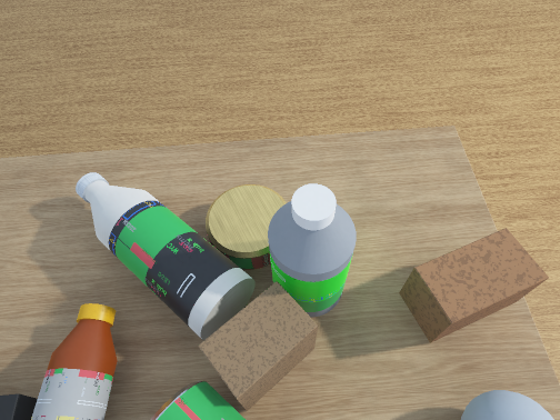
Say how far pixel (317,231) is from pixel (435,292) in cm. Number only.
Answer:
11.9
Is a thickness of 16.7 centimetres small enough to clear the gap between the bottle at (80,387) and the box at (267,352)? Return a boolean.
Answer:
false
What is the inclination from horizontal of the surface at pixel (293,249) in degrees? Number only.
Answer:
54
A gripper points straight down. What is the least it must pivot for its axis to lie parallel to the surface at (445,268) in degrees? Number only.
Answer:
90
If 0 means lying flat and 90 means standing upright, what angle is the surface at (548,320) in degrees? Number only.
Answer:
0
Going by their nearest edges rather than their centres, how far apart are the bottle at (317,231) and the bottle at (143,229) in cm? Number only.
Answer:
1.6
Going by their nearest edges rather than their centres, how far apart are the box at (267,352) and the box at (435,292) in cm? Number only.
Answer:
9.6
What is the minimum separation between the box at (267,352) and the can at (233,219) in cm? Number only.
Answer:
4.5
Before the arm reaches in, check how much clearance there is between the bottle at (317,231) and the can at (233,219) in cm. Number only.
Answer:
0.4
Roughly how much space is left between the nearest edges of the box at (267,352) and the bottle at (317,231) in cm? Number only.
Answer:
0.4
